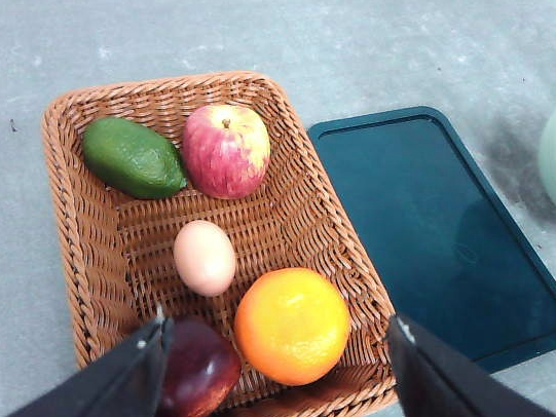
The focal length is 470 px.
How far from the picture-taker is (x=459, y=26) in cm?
62.0

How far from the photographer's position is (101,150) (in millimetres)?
355

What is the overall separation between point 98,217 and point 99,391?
0.289 meters

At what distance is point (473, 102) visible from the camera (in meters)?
0.541

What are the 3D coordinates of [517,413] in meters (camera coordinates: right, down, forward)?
(0.041, 0.035, 0.078)

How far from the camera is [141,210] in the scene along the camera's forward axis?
1.277 feet

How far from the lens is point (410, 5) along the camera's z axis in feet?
2.061

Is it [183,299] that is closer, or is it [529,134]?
[183,299]

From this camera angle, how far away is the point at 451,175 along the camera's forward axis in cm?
46.9

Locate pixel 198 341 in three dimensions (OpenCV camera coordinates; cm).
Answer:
(-4.7, 8.0, 27.8)

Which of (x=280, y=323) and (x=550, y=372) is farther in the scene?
(x=550, y=372)

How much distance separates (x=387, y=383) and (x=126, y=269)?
0.674 ft

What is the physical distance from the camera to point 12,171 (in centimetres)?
40.4

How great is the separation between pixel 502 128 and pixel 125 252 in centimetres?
41.9

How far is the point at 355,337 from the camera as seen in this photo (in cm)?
32.7

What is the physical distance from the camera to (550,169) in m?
0.428

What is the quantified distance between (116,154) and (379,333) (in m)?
0.231

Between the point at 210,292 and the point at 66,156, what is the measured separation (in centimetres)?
14.8

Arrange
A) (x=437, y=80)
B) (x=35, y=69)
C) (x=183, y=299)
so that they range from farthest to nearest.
(x=437, y=80)
(x=35, y=69)
(x=183, y=299)

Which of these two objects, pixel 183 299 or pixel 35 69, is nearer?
pixel 183 299

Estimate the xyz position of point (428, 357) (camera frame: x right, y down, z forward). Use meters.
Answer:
(0.032, 0.032, 0.099)

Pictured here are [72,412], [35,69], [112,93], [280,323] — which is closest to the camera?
[72,412]

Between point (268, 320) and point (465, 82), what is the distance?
41.3cm
